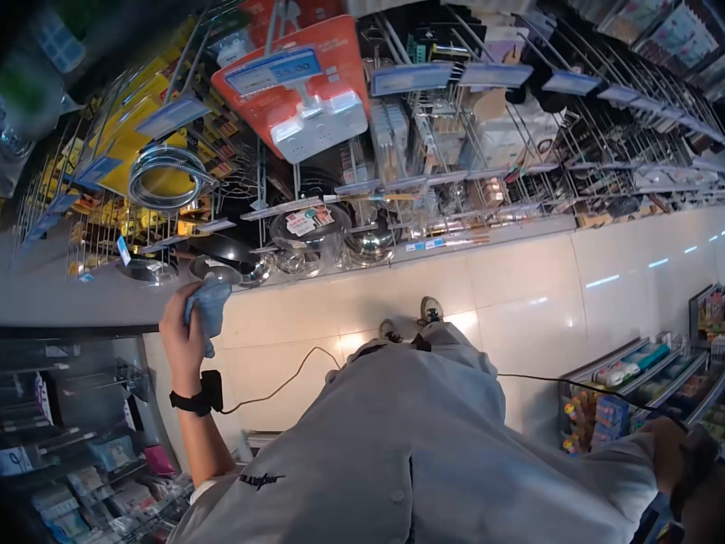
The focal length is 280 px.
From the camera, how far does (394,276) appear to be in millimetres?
1618

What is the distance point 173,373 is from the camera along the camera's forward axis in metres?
0.323

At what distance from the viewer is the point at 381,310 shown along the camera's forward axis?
5.395ft

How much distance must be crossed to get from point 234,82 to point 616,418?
68.89 inches

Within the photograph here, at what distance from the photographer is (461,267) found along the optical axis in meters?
1.578

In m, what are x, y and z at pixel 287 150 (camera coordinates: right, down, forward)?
(-0.107, -0.171, 0.356)

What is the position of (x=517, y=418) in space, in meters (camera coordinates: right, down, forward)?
(1.073, 1.033, 1.543)

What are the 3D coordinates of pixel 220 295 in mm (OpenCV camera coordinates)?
(-233, 38, 412)

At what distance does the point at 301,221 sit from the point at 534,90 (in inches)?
33.09

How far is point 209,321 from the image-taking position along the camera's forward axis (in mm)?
404

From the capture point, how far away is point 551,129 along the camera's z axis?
58.9 cm

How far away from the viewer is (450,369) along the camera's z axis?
445 mm

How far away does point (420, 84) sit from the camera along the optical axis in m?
0.236

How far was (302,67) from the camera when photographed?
0.620 feet

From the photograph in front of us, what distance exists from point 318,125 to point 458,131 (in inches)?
18.68

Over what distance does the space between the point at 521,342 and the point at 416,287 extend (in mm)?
855

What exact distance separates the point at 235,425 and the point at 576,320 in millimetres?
2752
